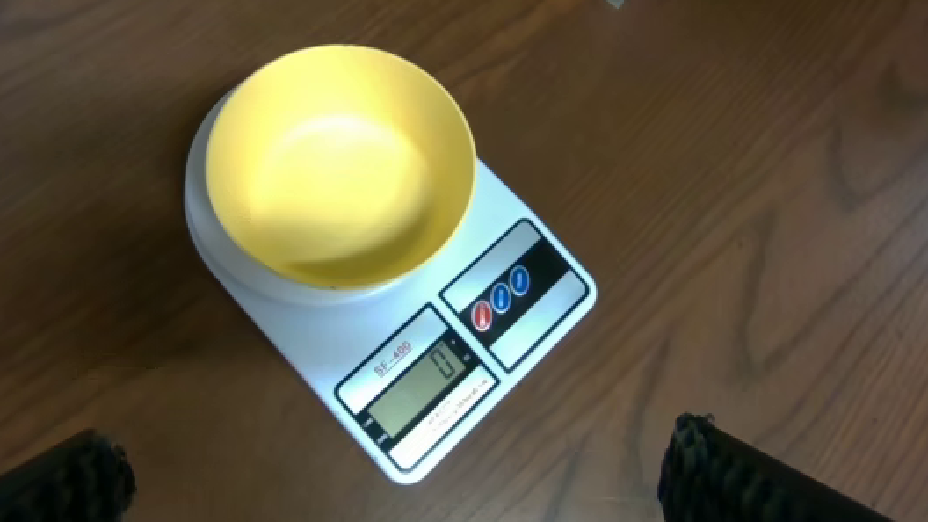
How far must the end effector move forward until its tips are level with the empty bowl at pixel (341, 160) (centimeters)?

~21.9cm

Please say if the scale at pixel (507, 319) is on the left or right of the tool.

right

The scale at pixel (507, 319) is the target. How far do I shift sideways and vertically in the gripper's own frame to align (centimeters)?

5.9cm right / 9.0cm down

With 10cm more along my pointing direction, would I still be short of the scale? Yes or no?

yes

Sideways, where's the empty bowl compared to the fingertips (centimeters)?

2.8cm left

